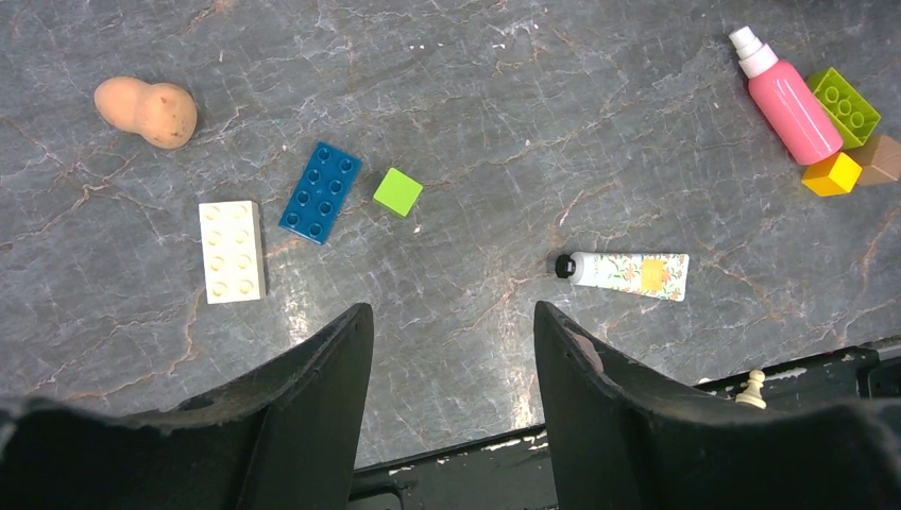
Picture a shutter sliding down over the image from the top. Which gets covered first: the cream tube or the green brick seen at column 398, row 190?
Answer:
the green brick
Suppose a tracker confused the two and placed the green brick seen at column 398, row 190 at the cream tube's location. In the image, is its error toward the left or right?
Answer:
right
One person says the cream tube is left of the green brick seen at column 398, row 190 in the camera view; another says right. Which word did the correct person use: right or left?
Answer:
right
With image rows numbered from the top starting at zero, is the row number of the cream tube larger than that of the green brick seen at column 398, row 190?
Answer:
yes
